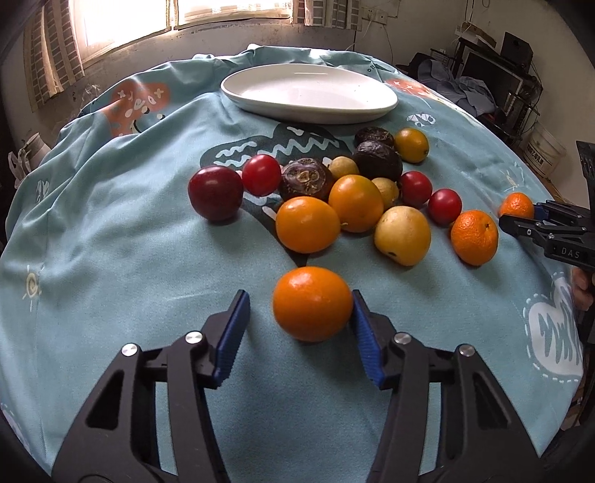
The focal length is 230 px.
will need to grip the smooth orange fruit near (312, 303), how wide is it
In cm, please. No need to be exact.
4

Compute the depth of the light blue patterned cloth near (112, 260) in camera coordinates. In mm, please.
128

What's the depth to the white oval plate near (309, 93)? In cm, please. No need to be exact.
30

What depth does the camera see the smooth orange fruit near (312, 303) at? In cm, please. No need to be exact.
9

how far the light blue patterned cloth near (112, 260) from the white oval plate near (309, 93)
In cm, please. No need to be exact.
33

